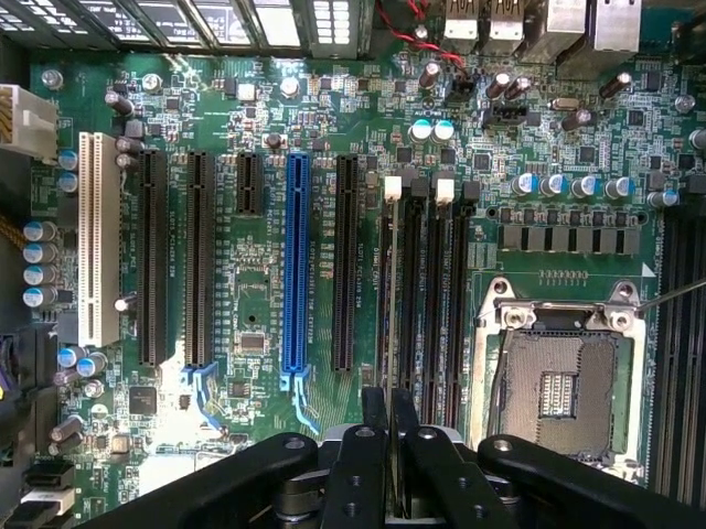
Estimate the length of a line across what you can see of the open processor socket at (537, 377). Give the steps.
Physical size ~ 7.7 cm
Edge pixels: (473, 375), (642, 381)
Apparent size = sqrt((642 - 473)**2 + (381 - 375)**2) = 169 px
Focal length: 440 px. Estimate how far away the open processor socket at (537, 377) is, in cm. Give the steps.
Depth = focal length * physical size / apparent size = 440 * 7.7 / 169 = 20.0 cm
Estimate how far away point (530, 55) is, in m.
0.18
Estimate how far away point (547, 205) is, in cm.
18.7
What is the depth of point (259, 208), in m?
0.18
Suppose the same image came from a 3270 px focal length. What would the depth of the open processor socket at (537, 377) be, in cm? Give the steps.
Depth = focal length * physical size / apparent size = 3270 * 7.7 / 169 = 149.0 cm
